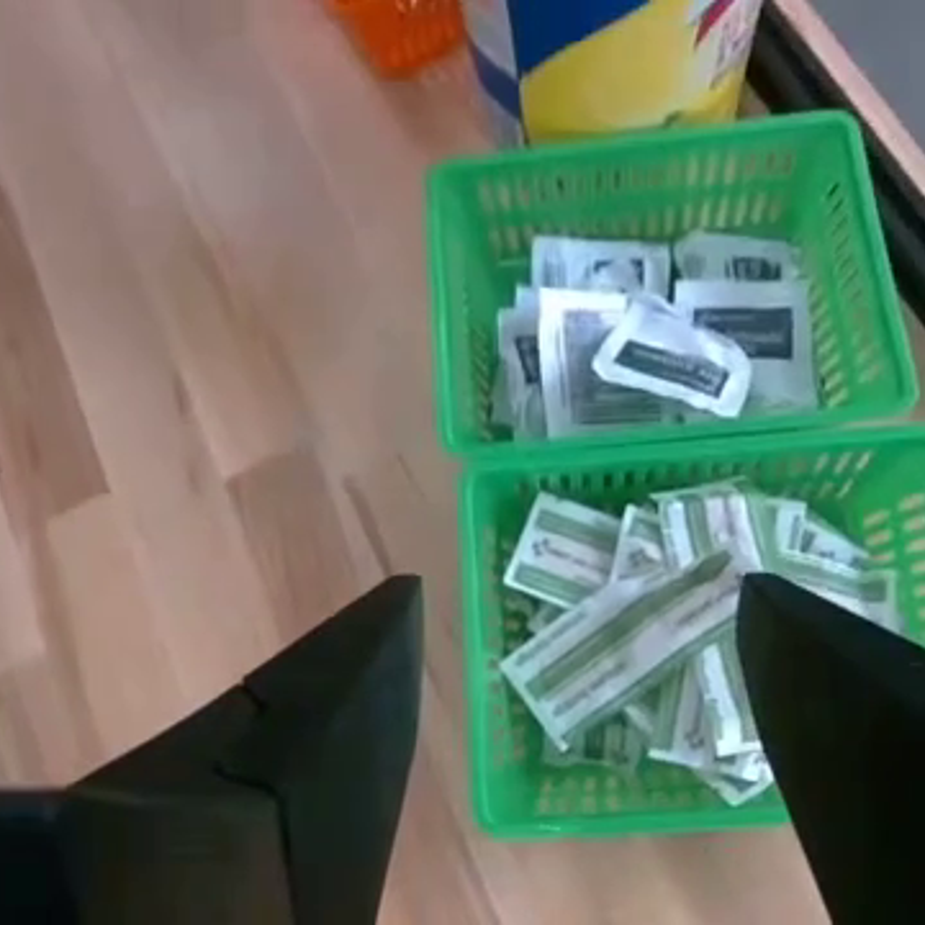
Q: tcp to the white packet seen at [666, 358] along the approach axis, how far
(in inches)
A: around 7.2 inches
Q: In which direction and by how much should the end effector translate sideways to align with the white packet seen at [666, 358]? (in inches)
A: right by 1.6 inches
